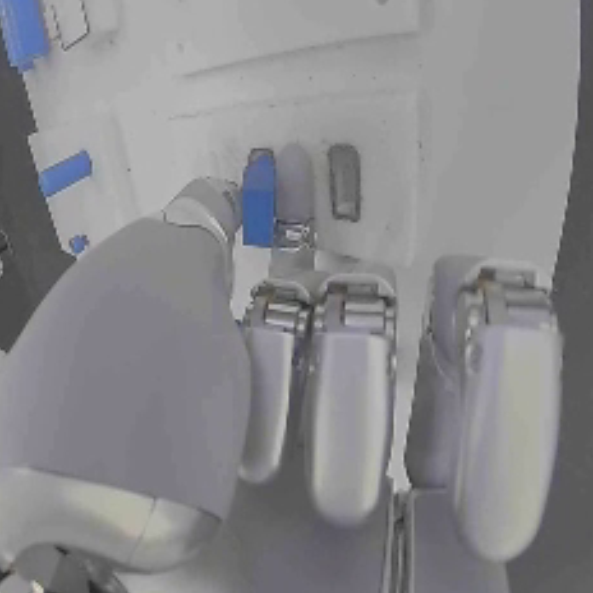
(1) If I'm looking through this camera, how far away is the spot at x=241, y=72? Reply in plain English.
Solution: Estimated at 4.9 inches.
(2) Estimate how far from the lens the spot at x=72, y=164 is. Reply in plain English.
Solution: Somewhere near 7.0 inches.
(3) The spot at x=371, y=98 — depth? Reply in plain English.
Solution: Somewhere near 4.0 inches.
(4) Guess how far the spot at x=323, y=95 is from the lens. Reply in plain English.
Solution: That's 4.4 inches.
